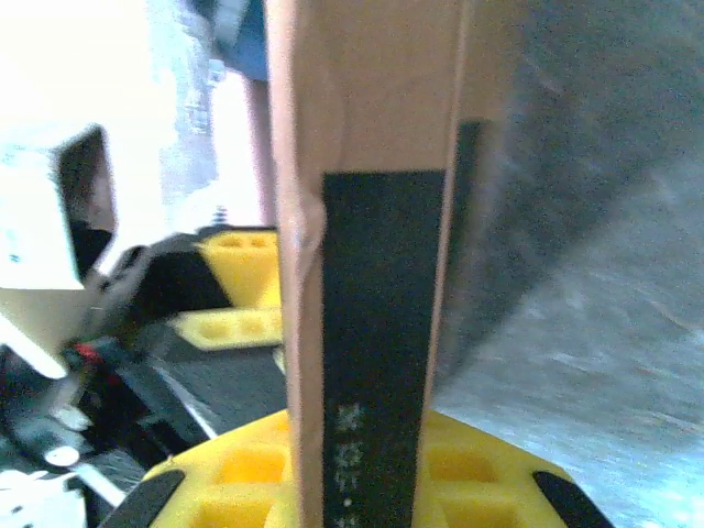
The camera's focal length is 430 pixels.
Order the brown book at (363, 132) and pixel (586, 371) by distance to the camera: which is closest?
the brown book at (363, 132)
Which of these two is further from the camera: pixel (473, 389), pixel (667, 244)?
pixel (473, 389)
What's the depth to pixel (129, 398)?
14.5 centimeters
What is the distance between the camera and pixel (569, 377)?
15.4 centimeters
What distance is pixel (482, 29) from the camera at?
16.9 centimeters
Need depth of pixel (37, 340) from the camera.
14.8 centimeters
